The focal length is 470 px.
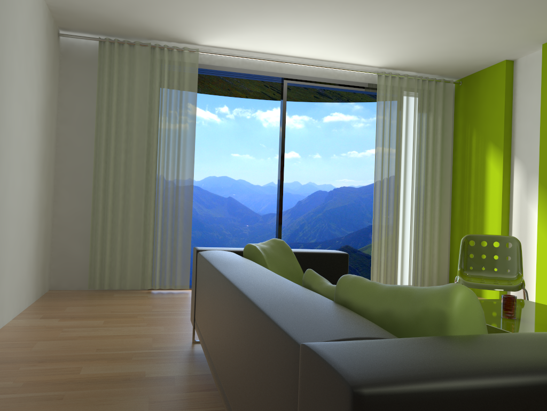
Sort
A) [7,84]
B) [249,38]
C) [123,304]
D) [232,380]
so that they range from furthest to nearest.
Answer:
1. [249,38]
2. [123,304]
3. [7,84]
4. [232,380]

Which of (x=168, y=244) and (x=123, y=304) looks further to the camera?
(x=168, y=244)

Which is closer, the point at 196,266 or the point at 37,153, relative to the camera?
the point at 196,266

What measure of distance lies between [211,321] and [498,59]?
4.60m

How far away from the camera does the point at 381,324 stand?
3.84 ft

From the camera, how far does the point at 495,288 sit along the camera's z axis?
11.2 ft

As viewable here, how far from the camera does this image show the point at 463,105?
19.2 ft

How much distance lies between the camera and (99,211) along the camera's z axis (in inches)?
190

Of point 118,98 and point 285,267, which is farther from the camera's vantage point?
point 118,98

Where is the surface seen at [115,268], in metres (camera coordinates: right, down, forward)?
(-1.62, 0.65, 4.86)

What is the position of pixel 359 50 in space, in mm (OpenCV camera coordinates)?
(921, -1652, 5060)

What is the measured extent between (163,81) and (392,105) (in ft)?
8.80

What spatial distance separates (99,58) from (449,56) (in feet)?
12.2

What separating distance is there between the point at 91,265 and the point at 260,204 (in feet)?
23.2

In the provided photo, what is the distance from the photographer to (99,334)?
3.22m

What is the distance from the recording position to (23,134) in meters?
3.63

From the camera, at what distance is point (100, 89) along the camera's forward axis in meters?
4.88

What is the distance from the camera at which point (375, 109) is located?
11557 millimetres

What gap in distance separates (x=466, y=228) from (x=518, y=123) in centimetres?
134

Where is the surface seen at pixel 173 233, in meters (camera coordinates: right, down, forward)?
(-1.06, 0.30, 5.04)

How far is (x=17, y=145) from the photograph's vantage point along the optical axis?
350 cm

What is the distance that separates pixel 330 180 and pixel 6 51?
30.1 feet

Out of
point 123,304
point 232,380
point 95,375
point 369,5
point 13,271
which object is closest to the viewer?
point 232,380
